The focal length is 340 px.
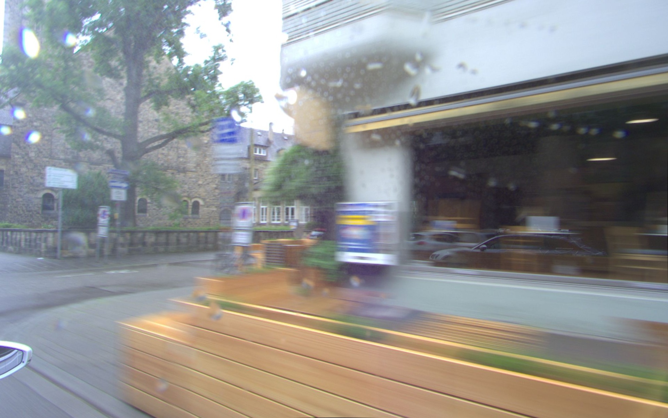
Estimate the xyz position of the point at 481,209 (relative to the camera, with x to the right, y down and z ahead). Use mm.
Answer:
(6300, -242, 14662)

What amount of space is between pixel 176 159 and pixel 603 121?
34.0 metres

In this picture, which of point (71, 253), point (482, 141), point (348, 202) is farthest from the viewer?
point (71, 253)

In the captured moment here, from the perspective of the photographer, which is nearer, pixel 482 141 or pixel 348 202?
pixel 348 202

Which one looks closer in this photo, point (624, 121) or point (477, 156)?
point (624, 121)

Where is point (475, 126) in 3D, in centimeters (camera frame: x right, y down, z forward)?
(236, -142, 571)

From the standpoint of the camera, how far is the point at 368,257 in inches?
227

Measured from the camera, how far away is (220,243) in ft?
67.5

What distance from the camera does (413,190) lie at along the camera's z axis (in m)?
6.33

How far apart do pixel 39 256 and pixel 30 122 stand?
2099 cm

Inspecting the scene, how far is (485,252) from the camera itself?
11613 millimetres

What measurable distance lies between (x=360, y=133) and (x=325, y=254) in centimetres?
225

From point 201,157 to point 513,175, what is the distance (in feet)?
103

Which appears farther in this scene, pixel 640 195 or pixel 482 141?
pixel 482 141

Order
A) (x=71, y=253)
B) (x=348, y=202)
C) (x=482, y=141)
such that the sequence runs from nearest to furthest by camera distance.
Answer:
(x=348, y=202), (x=482, y=141), (x=71, y=253)

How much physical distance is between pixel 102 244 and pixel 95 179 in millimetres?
16668

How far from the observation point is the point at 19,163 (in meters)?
27.5

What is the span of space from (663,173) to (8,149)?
4258 centimetres

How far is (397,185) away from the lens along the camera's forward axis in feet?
19.5

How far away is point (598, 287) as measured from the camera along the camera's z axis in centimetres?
445

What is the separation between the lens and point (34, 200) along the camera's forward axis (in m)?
28.0

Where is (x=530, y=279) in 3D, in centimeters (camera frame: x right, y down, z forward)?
(280, 88, 486)

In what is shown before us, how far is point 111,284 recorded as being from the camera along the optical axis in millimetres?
8774
